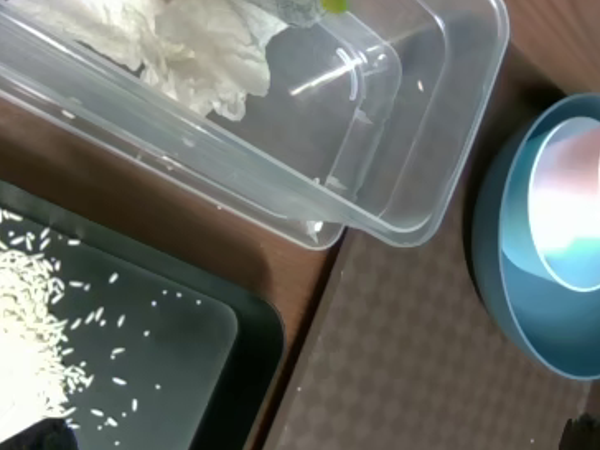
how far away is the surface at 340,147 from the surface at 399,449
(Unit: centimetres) 20.3 centimetres.
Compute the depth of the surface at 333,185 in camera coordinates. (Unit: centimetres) 32.3 centimetres.
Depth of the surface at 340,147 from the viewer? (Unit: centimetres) 32.7 centimetres.
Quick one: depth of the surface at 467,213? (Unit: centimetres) 37.9 centimetres.
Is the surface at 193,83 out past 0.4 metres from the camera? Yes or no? No.
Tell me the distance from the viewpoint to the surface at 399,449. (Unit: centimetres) 34.9 centimetres.
